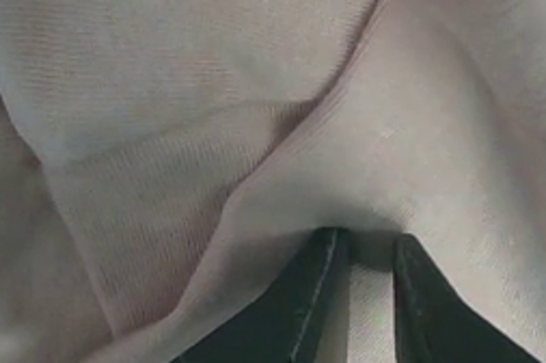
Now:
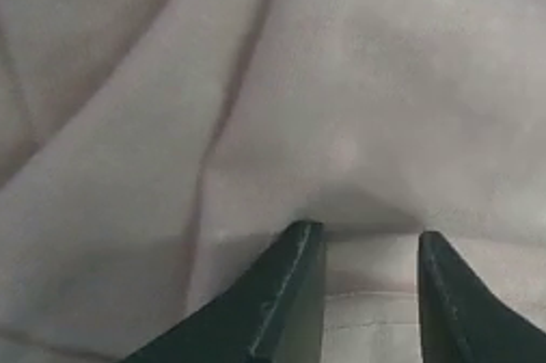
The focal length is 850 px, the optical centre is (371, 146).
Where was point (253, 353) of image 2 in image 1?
on the gripper
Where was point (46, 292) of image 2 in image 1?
out of view
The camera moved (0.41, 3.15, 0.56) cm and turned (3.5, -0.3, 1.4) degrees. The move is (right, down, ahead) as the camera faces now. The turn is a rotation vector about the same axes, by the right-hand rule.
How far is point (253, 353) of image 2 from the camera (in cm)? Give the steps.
Match in image 1: it moves with the camera, so can't triangulate
Estimated depth ≈ 8.9 cm
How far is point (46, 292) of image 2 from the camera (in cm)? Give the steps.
Match in image 1: out of view, so can't triangulate
Estimated depth ≈ 13.8 cm
